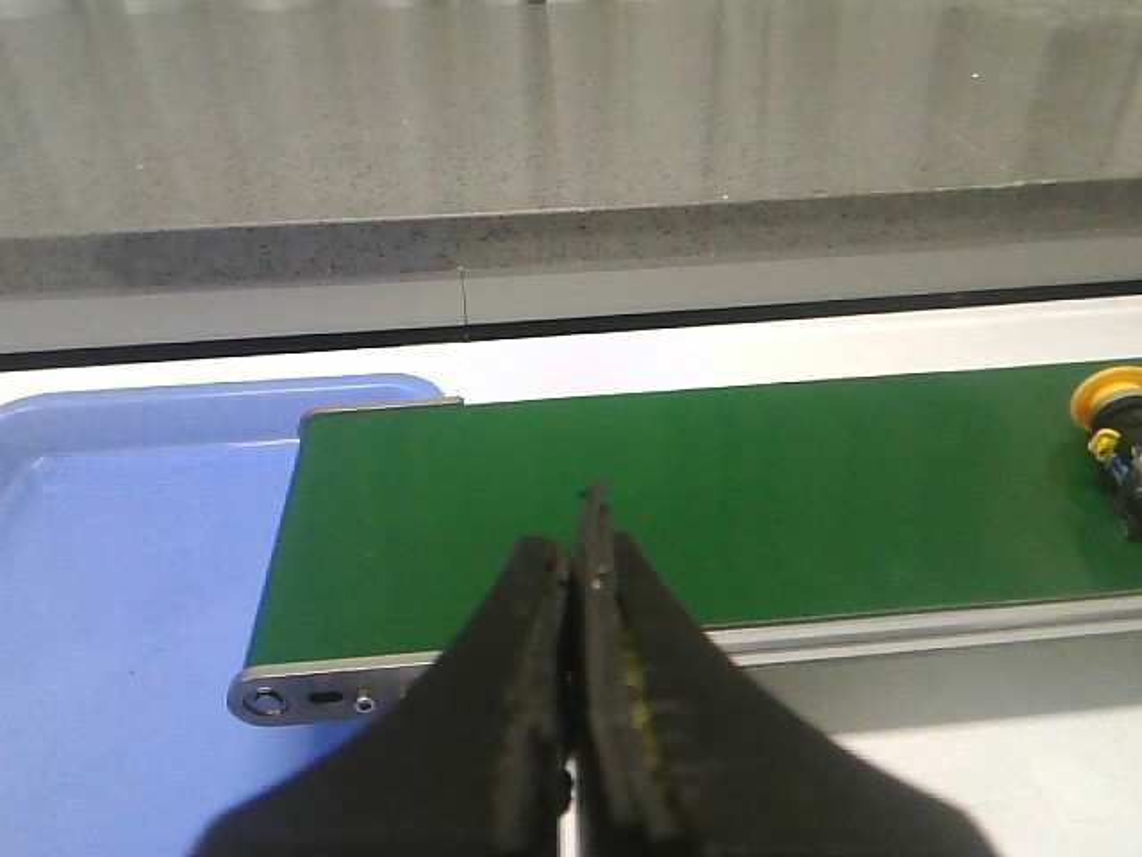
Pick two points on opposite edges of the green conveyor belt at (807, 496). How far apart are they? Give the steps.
Real size ≈ 34.7 cm
Edge pixels: (279, 540), (1092, 473)
Apparent size = √((1092 − 279)² + (540 − 473)²) = 816 px
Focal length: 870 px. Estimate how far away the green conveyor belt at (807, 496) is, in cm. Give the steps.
Depth = focal length × real size ÷ apparent size = 870 × 34.7 ÷ 816 = 37.0 cm
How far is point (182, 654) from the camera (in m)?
0.39
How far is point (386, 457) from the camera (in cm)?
40.1
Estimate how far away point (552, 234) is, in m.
0.57
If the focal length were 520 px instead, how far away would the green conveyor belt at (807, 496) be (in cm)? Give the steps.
Depth = focal length × real size ÷ apparent size = 520 × 34.7 ÷ 816 = 22.1 cm
